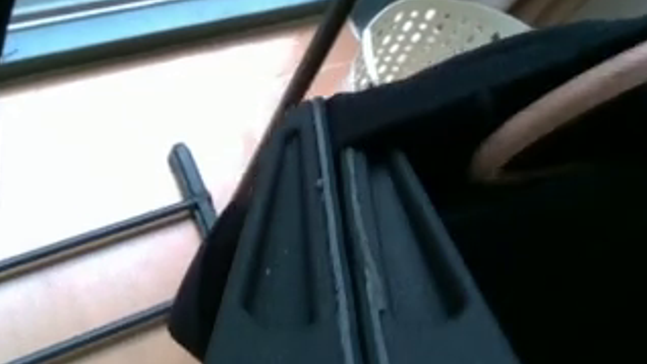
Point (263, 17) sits 148cm from the camera.
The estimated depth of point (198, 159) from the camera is 131cm.
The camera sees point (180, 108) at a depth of 134cm.
